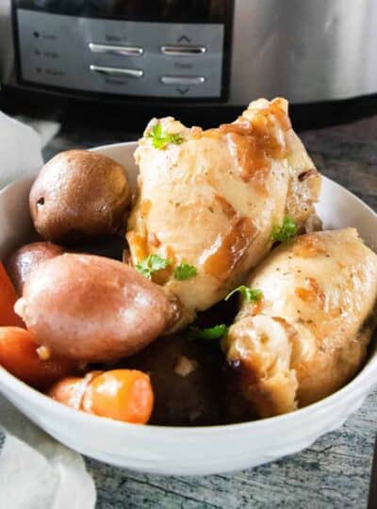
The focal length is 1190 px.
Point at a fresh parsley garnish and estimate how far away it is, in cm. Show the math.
Location: (247, 294)
Edges: (228, 293), (262, 295)
Span in the image = √((262 - 228)² + (295 - 293)²) = 34 px
Actual span ≈ 1.6 cm
Distance = focal length · actual span / span in the image = 1190 · 1.6 / 34 = 56.0 cm
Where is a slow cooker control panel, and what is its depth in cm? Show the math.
Location: (122, 56)
Edges: (20, 46), (221, 65)
Span in the image = √((221 - 20)² + (65 - 46)²) = 202 px
Actual span ≈ 12.9 cm
Distance = focal length · actual span / span in the image = 1190 · 12.9 / 202 = 76.0 cm
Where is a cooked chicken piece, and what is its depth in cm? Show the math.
Location: (218, 199)
Edges: (154, 278), (287, 116)
Span in the image = √((287 - 154)² + (278 - 116)²) = 210 px
Actual span ≈ 10.2 cm
Distance = focal length · actual span / span in the image = 1190 · 10.2 / 210 = 57.8 cm
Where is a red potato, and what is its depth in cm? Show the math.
Location: (92, 308)
Edges: (21, 299), (170, 318)
Span in the image = √((170 - 21)² + (318 - 299)²) = 150 px
Actual span ≈ 6.6 cm
Distance = focal length · actual span / span in the image = 1190 · 6.6 / 150 = 52.4 cm
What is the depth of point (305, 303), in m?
0.541
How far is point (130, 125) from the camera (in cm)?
80.3
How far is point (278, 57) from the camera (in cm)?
75.3
